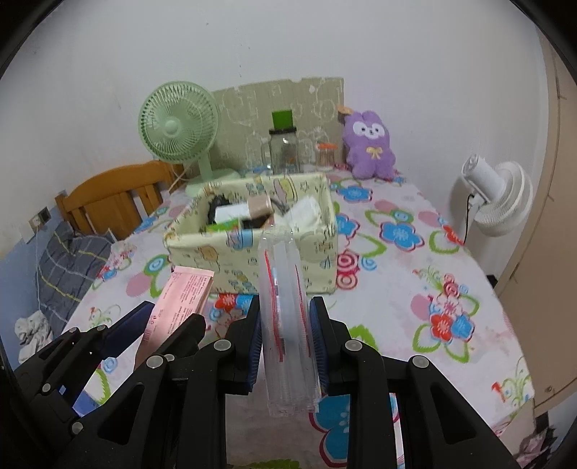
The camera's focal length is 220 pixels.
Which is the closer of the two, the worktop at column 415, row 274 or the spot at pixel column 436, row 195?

The worktop at column 415, row 274.

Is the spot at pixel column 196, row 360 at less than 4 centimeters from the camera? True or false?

False.

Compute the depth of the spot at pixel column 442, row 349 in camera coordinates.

18.0 centimeters.

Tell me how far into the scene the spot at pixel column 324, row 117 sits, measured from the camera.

58.3 centimeters.

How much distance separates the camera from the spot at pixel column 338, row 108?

55.2 centimeters.

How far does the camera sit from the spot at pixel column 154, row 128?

40.8 centimeters.

